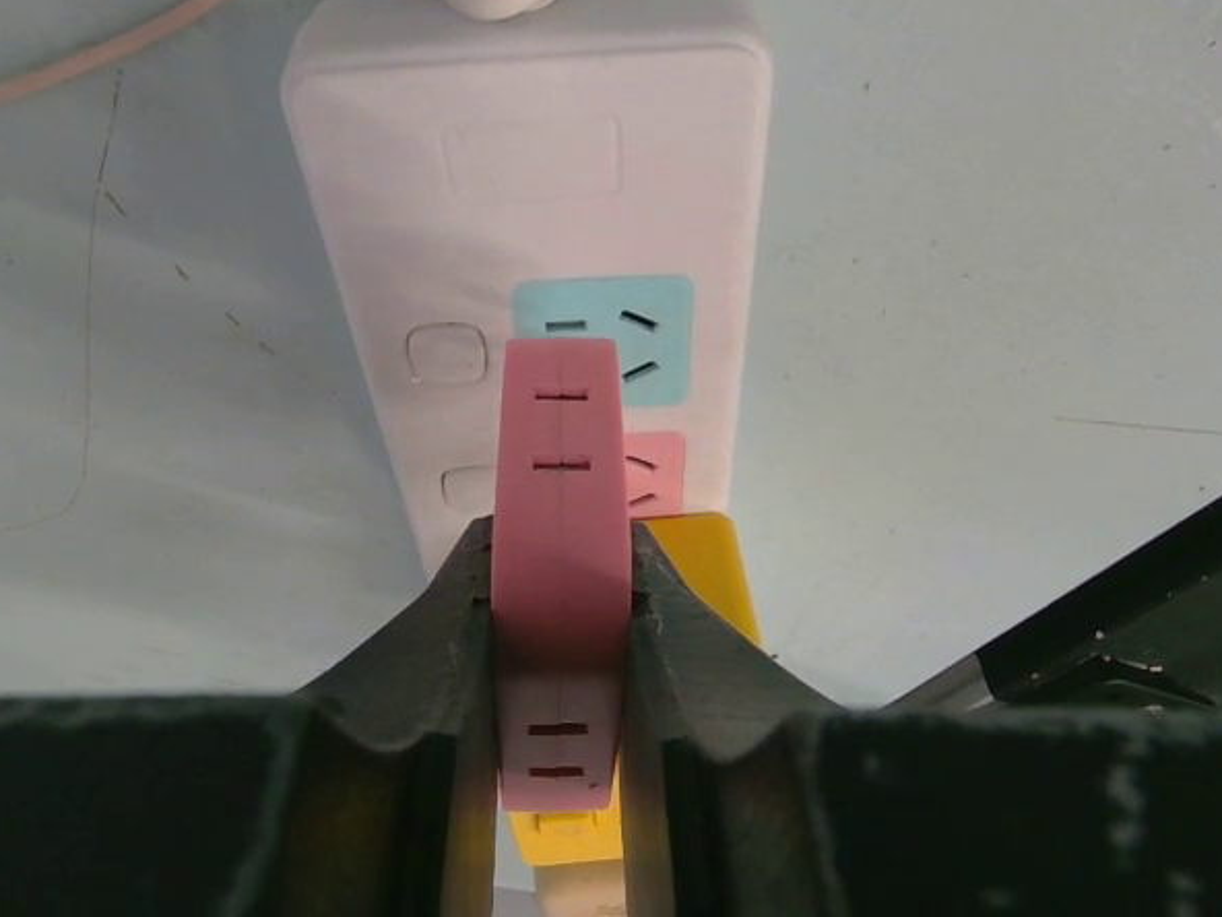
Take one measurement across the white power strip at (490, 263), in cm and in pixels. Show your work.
Actual span ≈ 7.8 cm
Edges: (345, 302), (760, 191)
Apparent span = √((760 - 345)² + (302 - 191)²) = 430 px
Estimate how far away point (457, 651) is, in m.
0.088
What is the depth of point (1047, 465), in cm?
25.4
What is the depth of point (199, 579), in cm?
28.0
